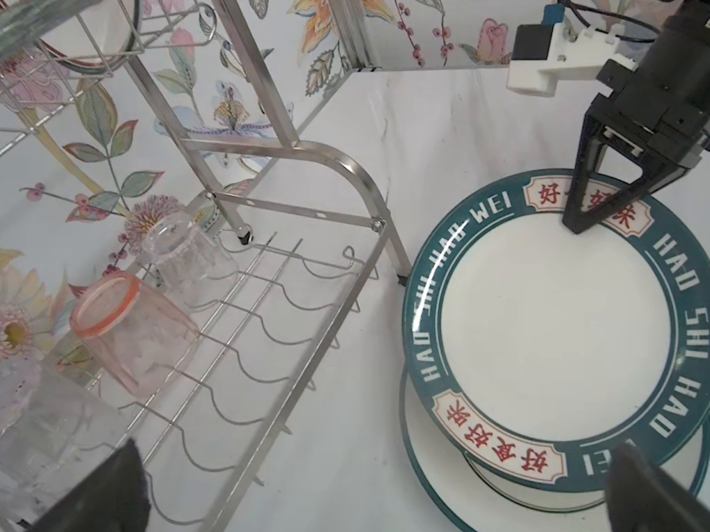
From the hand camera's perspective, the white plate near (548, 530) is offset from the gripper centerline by 0.210m down.
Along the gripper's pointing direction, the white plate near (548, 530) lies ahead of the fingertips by 0.113m.
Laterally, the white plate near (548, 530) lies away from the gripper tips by 0.108m right.
